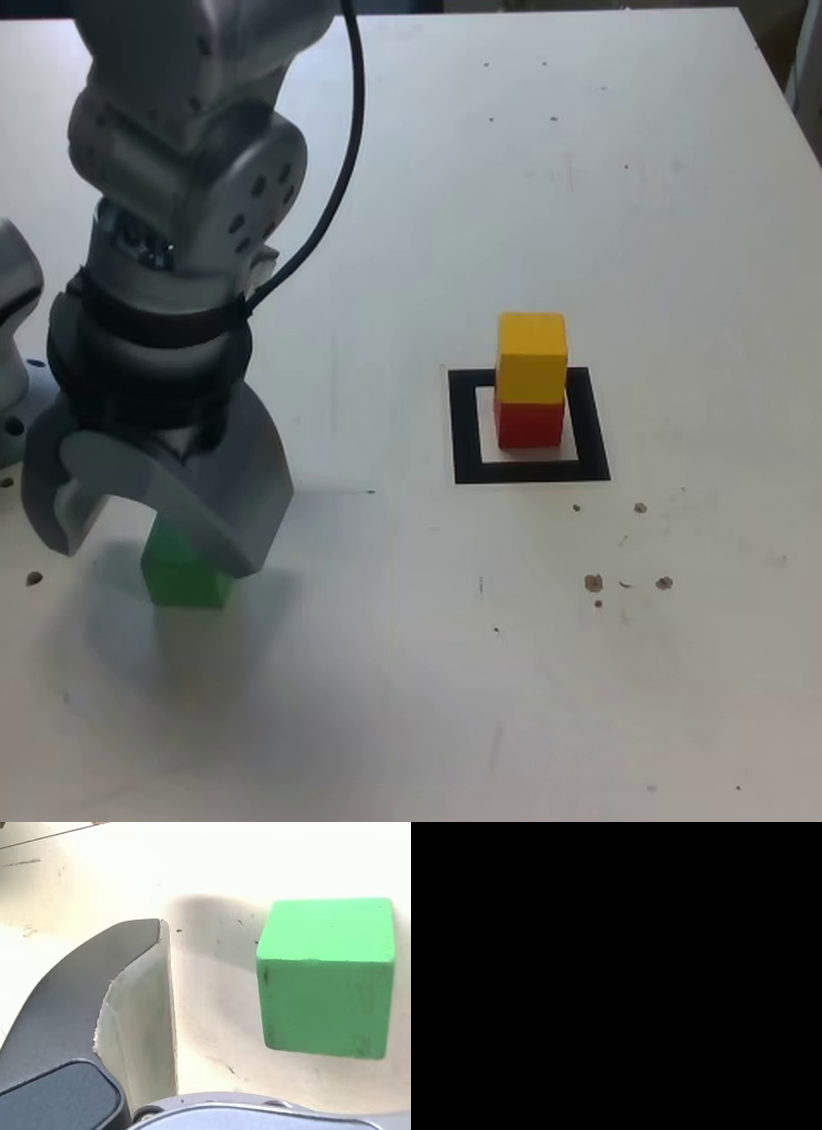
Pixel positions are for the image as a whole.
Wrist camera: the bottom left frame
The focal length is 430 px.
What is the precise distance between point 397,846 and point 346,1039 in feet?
0.211

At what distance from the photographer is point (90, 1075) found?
0.071 meters

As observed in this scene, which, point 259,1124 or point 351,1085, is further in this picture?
point 351,1085

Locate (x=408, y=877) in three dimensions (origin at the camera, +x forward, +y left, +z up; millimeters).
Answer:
(147, -67, 33)

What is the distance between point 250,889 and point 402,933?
57 millimetres

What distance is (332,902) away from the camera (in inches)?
6.16

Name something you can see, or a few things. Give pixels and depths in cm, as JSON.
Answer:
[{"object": "green cube", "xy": [326, 980], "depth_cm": 13.3}]

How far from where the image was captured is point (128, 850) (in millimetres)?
168

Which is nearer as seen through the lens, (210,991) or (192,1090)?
(210,991)

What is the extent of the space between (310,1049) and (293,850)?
6.9 centimetres

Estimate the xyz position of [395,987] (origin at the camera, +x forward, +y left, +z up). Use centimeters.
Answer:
(17.4, -7.4, -0.4)

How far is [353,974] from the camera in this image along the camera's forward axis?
0.129 metres

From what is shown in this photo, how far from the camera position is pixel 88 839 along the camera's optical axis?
0.170 metres

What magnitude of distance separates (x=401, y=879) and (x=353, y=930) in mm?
27

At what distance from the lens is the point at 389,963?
0.124m

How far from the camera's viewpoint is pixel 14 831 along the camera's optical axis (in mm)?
176

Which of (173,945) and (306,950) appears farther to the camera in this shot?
(173,945)

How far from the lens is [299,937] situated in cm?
14.1
